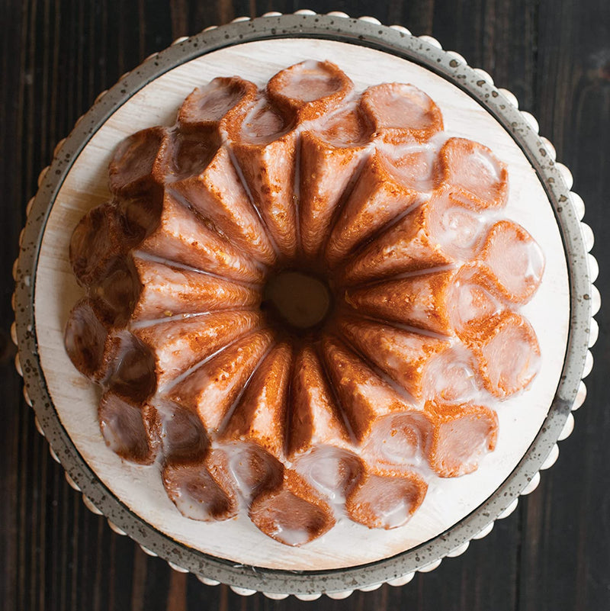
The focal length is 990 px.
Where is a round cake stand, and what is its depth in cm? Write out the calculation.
Position in the image: (575, 336)
Edge pixels: (168, 560), (460, 56)
Span in the image = sqrt((460 - 168)^2 + (560 - 56)^2) = 582 px
Physical span ≈ 31.3 cm
Depth = focal length * physical span / span in the image = 990 * 31.3 / 582 = 53.2 cm
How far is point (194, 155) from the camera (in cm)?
49.9
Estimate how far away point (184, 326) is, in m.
0.497
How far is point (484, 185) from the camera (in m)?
0.509
